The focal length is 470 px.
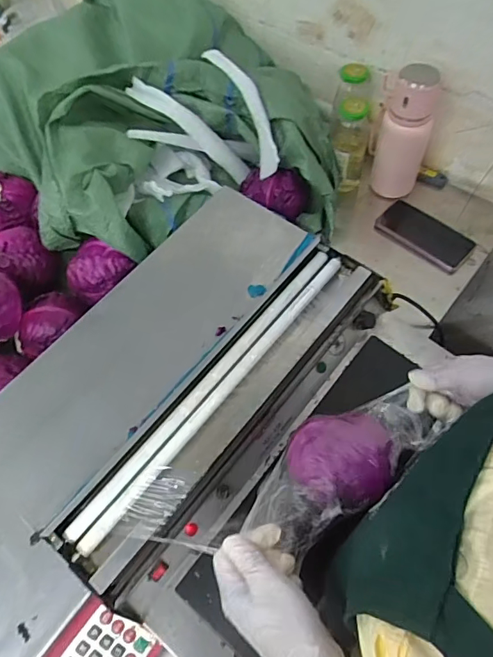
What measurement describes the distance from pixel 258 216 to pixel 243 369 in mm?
221

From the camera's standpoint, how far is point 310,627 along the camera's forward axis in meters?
0.34

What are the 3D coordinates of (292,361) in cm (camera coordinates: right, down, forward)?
(5.5, 3.9, 54.8)

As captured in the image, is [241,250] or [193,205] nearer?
[241,250]

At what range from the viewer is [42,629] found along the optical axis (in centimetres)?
47.9

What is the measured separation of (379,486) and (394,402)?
88mm

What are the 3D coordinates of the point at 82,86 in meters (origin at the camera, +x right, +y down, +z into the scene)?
(-0.236, -0.348, 0.671)

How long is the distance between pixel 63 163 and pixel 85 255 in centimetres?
12.9

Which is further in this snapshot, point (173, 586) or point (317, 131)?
point (317, 131)

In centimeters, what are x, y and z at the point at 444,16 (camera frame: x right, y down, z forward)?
(26.3, -41.6, 62.2)

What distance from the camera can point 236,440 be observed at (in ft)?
1.67

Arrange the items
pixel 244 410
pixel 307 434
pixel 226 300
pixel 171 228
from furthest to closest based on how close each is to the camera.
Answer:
pixel 171 228 → pixel 226 300 → pixel 244 410 → pixel 307 434

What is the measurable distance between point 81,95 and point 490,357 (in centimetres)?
64.6

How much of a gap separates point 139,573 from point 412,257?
0.60 meters

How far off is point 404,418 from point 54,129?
586 millimetres

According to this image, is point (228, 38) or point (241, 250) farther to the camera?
point (228, 38)

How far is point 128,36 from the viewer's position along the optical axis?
0.78 m

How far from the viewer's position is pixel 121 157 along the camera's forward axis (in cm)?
71.8

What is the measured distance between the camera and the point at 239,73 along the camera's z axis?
707mm

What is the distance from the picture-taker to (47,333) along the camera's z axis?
0.65 m

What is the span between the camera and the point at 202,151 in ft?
2.52

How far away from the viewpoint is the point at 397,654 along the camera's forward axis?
0.847 ft

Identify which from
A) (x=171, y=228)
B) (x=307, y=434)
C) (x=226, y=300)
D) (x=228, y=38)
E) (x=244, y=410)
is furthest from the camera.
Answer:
(x=228, y=38)
